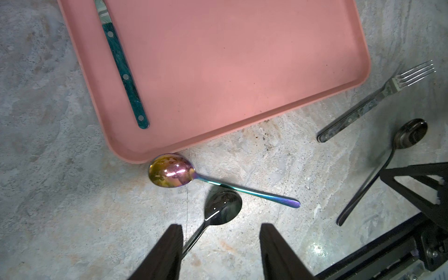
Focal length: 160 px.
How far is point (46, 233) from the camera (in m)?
0.17
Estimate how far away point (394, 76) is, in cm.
26.4
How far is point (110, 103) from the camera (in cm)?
18.5
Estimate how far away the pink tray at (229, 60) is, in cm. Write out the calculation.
True size ~ 37.9 cm
Edge pixels: (86, 81), (363, 81)
Size in pixels = 363 - 86 = 277 px
Depth = focal length * true size / size in pixels = 160 * 37.9 / 277 = 21.9 cm
